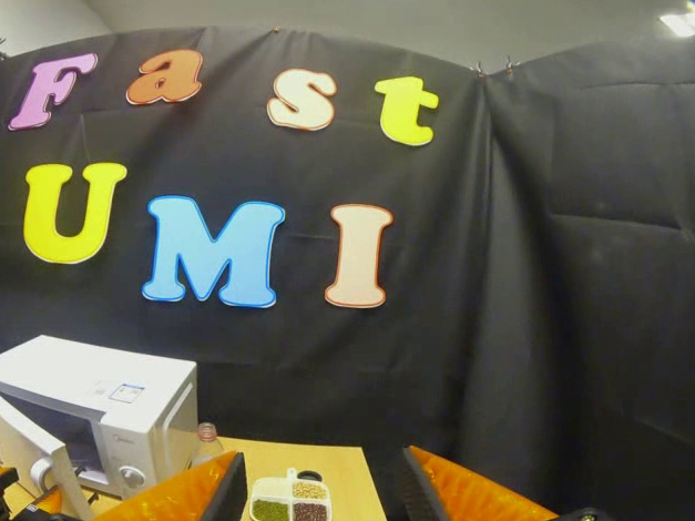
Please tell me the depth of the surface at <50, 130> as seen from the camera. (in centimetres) Roughly 71.4 cm from the viewpoint.
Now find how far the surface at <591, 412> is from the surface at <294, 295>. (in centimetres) Close to 77.3 cm.
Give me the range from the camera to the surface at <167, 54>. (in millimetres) Approximately 813 mm.
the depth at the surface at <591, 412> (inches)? 20.3 in or so.
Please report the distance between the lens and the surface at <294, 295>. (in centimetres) Around 91.4 cm.
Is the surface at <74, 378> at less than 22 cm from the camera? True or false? False
